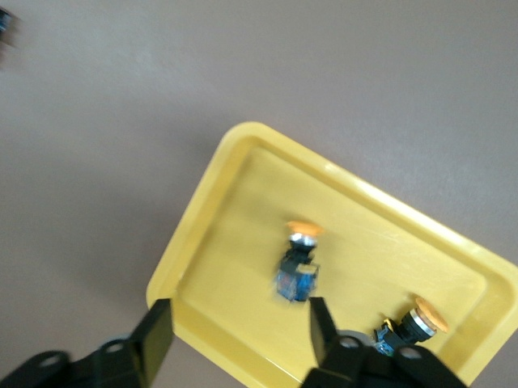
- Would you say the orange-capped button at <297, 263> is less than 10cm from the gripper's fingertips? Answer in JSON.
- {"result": false}
